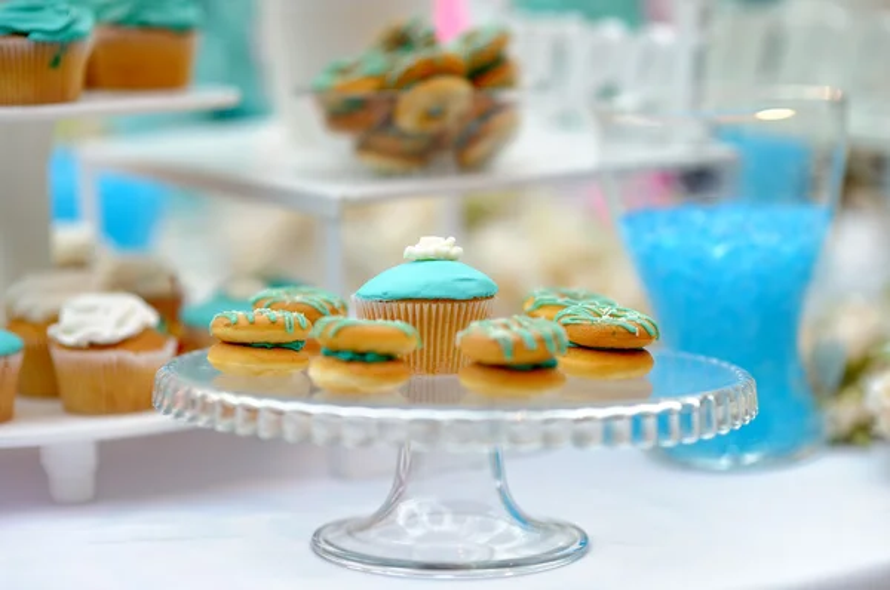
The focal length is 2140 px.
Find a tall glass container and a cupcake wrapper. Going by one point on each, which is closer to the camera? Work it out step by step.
Tall glass container: at (736, 242), depth ≈ 125.4 cm
Cupcake wrapper: at (430, 328), depth ≈ 109.9 cm
Compare the depths: 109.9 < 125.4
Answer: cupcake wrapper
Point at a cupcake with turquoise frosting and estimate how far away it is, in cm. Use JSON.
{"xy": [430, 301], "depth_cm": 109.4}
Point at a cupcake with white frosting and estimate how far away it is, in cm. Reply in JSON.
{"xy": [109, 353], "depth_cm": 120.5}
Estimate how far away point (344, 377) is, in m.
1.036
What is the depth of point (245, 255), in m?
1.693
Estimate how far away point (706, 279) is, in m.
1.262
